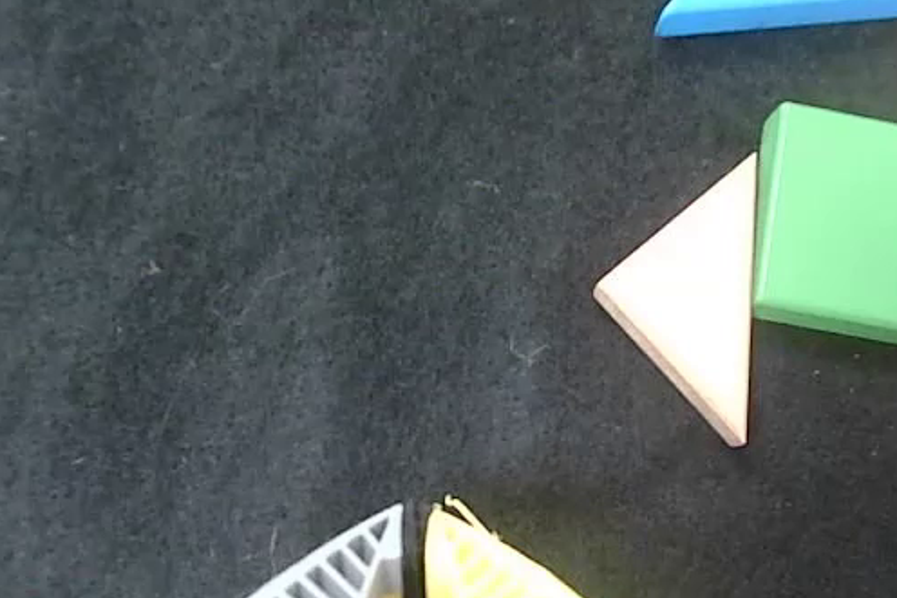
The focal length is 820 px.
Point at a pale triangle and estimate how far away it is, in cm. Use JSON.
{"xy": [695, 324], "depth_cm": 13.8}
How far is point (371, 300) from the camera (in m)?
0.140
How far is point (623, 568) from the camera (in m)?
0.137
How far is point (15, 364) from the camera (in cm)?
13.8
